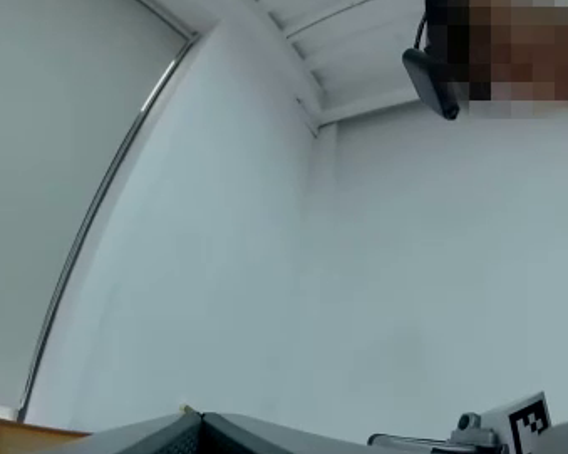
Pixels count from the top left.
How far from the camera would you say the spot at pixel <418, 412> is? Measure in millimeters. 846mm.
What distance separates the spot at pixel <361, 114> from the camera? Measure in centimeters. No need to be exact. 185cm.
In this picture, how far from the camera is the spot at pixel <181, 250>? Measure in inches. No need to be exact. 32in.
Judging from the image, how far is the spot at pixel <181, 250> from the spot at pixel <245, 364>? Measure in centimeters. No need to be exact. 60cm.
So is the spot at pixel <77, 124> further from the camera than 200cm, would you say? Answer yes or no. No.
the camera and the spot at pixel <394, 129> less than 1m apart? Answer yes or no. No.
